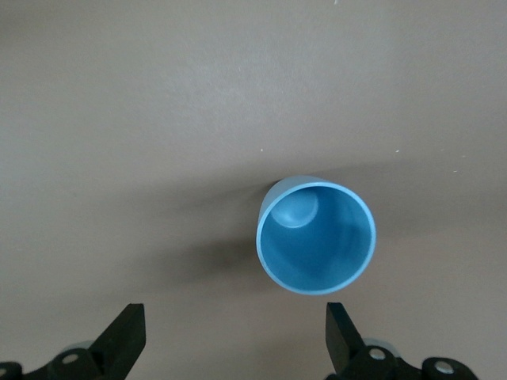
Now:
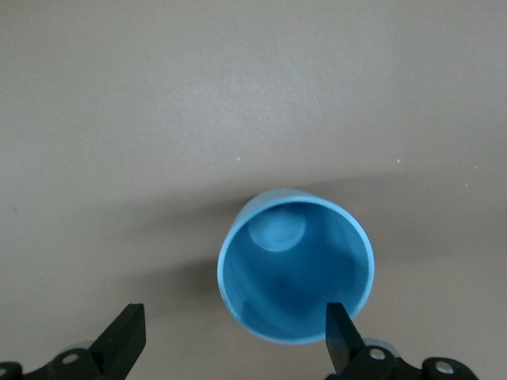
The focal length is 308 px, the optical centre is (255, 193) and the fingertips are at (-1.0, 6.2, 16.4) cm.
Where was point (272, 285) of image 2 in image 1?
[292, 252]
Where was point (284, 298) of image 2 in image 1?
[302, 263]
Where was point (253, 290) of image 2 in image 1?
[278, 256]
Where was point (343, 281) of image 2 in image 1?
[349, 250]
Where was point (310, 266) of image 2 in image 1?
[323, 238]
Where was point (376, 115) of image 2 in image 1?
[379, 112]
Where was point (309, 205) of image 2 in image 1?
[322, 188]
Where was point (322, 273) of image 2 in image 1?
[333, 243]
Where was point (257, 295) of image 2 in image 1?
[281, 261]
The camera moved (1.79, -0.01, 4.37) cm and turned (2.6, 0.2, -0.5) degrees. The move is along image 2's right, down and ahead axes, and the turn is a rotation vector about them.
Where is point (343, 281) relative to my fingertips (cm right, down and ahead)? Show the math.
Same point in image 1: (349, 250)
Lens distortion: small
Without the rotation = (349, 250) rotated by (-2.6, -0.2, 0.5) degrees = (348, 265)
Shift in y = 265 - 281 = -16 px
Pixels from centre = 265 - 193 = 72 px
Depth = (focal length * move down - pixels from centre * move ahead) / shift = (308 * (-0.01) - 72 * 4.37) / (-16) = (-3.08 - 314.64) / (-16) = -317.72 / (-16) = 19.9 cm
Right of the camera = (x - centre x) * depth / focal length = (343 - 255) * 19.9 / 308 = 5.7 cm
Down from the camera = (y - centre y) * depth / focal length = (281 - 193) * 19.9 / 308 = 5.7 cm
From the fingertips = (right, down, depth) - fingertips = (5.7, 5.7, 19.9) - (-1.0, 6.2, 16.4) = (6.7, -0.5, 3.5) cm
Between the fingers? no
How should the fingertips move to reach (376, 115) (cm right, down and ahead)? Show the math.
Same point in image 1: (379, 112)
Lens distortion: small, but there's too little parallax to triangulate reliably
Estimated depth ≈ 23.6 cm
Right of the camera = (x - centre x) * depth / focal length = (376 - 255) * 23.6 / 308 = 9.3 cm
Down from the camera = (y - centre y) * depth / focal length = (115 - 193) * 23.6 / 308 = -6.0 cm
From the fingertips = (right, down, depth) - fingertips = (9.3, -6.0, 23.6) - (-1.0, 6.2, 16.4) = (10.3, -12.2, 7.2) cm
Between the fingers? no
